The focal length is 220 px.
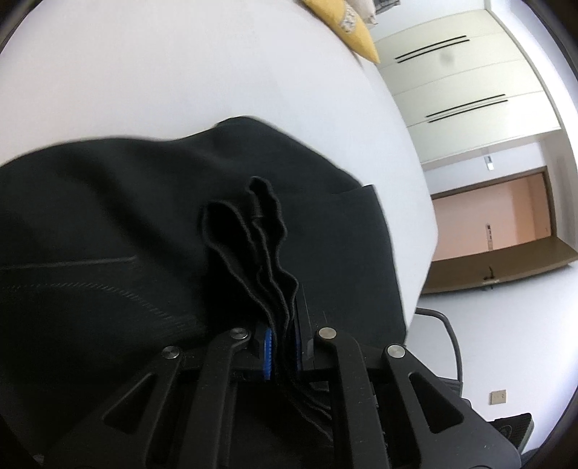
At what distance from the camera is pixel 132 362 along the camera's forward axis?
75mm

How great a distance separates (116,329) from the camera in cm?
7.4

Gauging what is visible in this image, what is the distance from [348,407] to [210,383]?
0.139ft

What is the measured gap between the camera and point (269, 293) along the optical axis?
10.8cm

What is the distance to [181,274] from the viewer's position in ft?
0.331

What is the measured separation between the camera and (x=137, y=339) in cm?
8.0

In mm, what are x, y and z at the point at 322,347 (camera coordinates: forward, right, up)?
(83, 15, -44)

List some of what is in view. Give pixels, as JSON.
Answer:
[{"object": "white bed", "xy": [188, 71]}, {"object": "wardrobe", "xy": [462, 82]}]

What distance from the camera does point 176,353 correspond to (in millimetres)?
73

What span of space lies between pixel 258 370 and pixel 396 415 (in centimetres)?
5.3

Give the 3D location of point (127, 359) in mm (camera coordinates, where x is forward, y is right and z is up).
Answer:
(74, -73, -56)

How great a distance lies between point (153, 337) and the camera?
0.278 feet

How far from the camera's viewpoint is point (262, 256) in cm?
11.4
